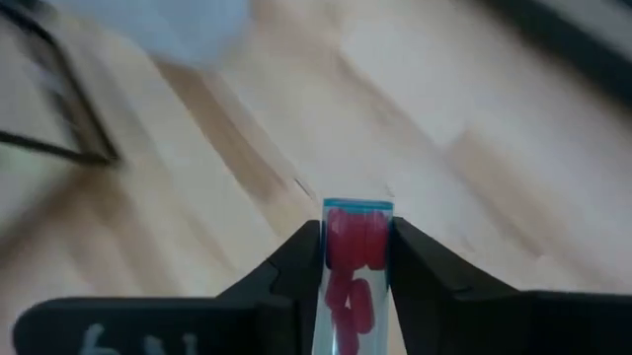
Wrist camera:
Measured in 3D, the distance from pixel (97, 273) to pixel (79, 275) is 21mm.
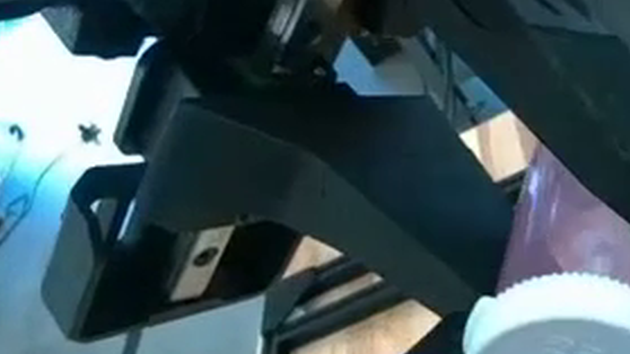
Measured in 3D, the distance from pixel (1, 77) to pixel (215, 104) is 5231mm.
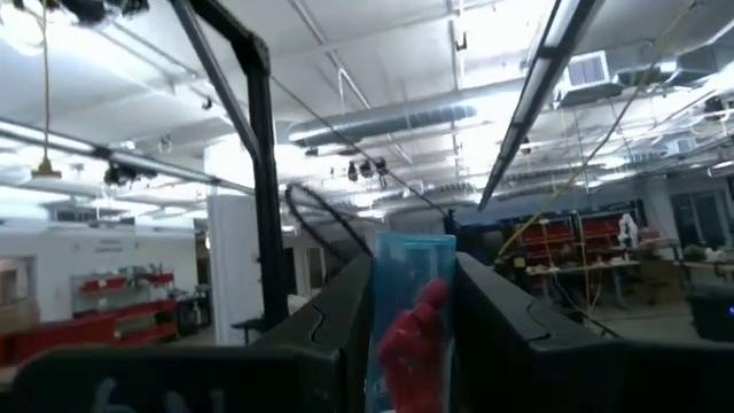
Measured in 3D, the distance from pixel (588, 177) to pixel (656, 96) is 1549mm.
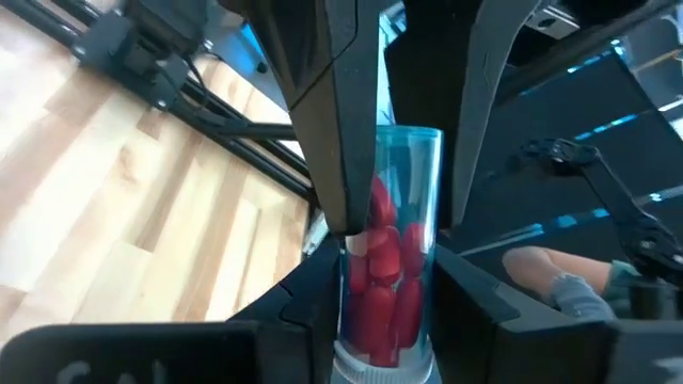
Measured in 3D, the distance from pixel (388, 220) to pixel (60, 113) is 485mm.
